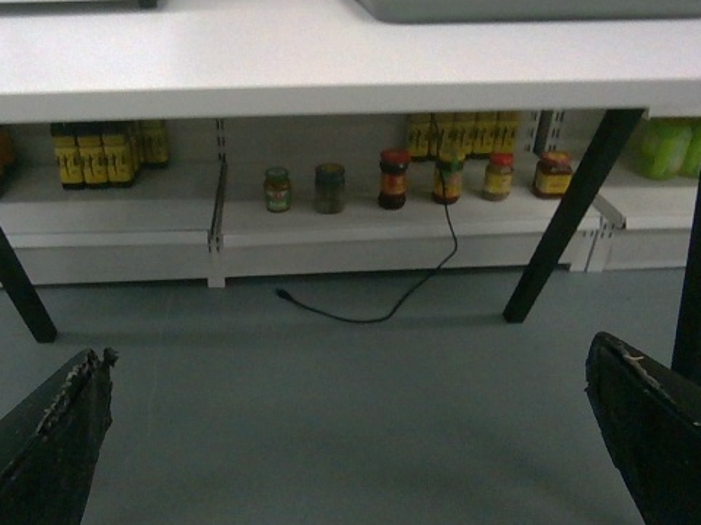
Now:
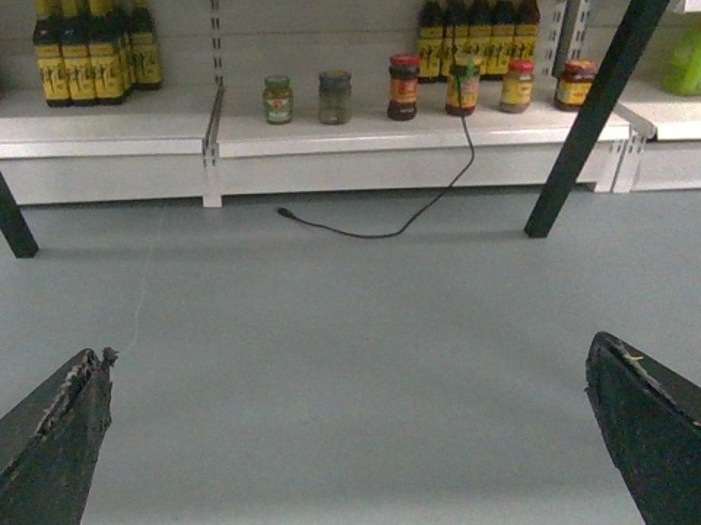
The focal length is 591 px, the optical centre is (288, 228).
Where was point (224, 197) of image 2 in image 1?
[227, 279]
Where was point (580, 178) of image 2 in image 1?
[558, 262]
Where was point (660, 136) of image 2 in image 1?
[628, 226]
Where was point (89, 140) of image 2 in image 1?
[104, 231]
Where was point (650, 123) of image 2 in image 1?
[619, 213]
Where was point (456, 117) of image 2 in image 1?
[441, 205]
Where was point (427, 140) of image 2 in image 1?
[414, 230]
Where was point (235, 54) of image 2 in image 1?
[238, 135]
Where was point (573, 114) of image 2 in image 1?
[549, 207]
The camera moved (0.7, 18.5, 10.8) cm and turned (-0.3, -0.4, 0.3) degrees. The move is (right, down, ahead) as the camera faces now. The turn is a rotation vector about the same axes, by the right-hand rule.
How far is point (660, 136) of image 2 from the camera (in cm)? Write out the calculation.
Same point in image 1: (628, 226)
Lens distortion: small
Without the rotation = (628, 226) rotated by (0.3, 0.4, -0.3) degrees = (634, 221)
Shift in y = 221 - 136 = 85 px
Pixels from centre = 221 - 228 = -7 px
Depth = (focal length · move down - pixels from centre · move ahead) / shift = (591 · 18.5 - (-7) · 10.8) / 85 = (10933.5 - (-75.6)) / 85 = 11009.1 / 85 = 129.5 cm
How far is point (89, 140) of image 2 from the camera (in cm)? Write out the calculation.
Same point in image 1: (104, 231)
Lens distortion: small
Without the rotation = (104, 231) rotated by (0.3, 0.4, -0.3) degrees = (109, 229)
Shift in y = 229 - 140 = 89 px
Pixels from centre = 229 - 228 = 1 px
Depth = (focal length · move down - pixels from centre · move ahead) / shift = (591 · 18.5 - 1 · 10.8) / 89 = (10933.5 - 10.8) / 89 = 10922.7 / 89 = 122.7 cm
